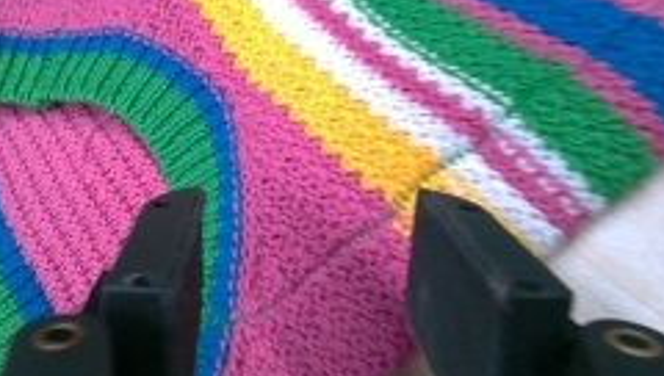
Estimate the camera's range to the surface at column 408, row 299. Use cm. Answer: 10.1 cm
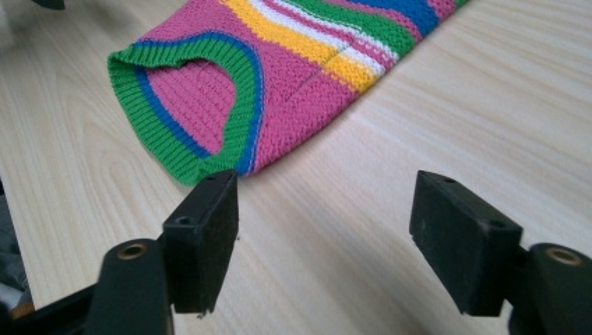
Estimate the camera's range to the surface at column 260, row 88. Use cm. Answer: 17.1 cm
